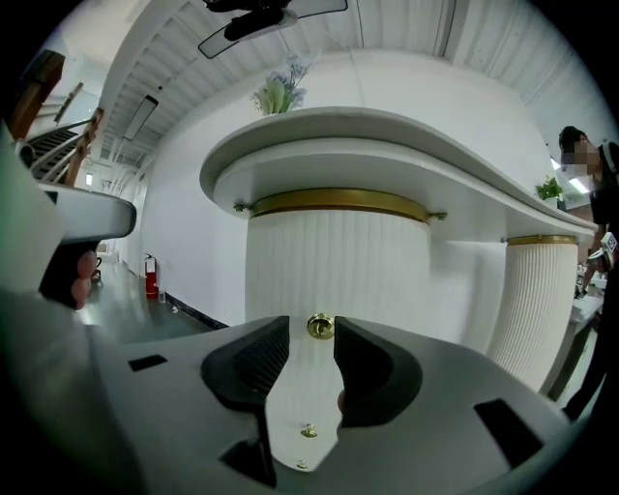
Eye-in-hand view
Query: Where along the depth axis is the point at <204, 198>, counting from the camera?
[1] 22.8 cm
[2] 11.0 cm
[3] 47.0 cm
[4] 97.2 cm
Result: [4]
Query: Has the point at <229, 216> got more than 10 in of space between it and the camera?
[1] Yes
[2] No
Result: [1]
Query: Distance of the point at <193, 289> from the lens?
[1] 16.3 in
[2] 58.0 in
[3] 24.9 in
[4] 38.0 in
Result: [4]
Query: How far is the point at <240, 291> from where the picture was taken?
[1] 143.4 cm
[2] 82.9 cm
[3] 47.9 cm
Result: [2]
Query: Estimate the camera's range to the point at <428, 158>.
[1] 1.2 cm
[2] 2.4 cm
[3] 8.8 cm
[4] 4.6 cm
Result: [3]
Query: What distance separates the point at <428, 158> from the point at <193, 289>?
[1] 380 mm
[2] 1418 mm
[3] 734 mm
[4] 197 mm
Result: [2]
